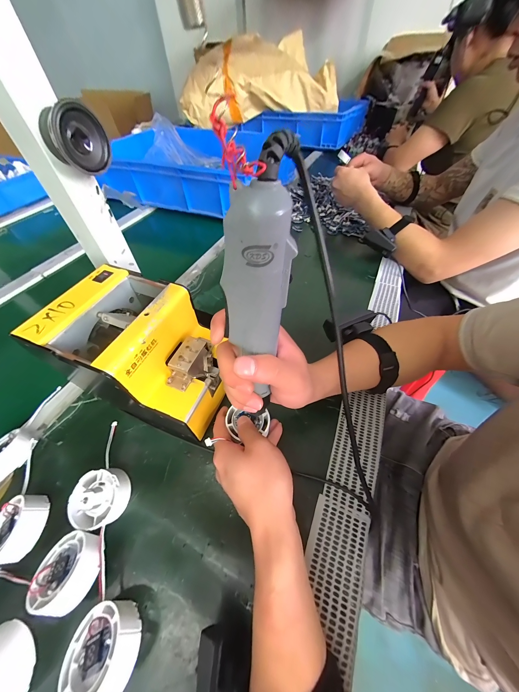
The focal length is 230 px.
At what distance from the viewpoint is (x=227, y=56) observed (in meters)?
0.978

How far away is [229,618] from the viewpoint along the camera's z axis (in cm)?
19.3

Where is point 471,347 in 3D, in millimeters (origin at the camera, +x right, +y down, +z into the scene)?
(245, 1, 264)

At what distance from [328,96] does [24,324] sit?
148.9 cm

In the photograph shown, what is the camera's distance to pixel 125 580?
223 mm

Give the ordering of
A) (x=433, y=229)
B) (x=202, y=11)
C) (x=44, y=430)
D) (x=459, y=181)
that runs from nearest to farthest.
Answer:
(x=44, y=430) < (x=459, y=181) < (x=433, y=229) < (x=202, y=11)

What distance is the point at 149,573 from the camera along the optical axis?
22.4cm

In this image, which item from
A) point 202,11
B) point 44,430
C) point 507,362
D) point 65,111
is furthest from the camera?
point 202,11

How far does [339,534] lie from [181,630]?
16.6 cm

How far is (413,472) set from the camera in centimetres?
37.6

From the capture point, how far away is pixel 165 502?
25.5cm

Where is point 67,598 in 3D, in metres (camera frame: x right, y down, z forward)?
(-0.165, 0.218, 0.197)

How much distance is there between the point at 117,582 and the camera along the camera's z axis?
0.727 ft

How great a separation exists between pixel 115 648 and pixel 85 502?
0.114 metres

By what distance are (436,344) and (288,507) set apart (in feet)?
0.866

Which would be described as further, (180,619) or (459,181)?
(459,181)

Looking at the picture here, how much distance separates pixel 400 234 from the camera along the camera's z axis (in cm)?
49.3

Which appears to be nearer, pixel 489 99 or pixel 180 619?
pixel 180 619

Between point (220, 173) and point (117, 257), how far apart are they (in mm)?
410

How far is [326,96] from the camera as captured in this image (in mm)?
1046

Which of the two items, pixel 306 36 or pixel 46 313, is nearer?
pixel 46 313

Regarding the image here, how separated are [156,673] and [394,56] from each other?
2130mm

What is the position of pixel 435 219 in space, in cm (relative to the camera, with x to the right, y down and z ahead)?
(71.8, -51.7, 93.3)
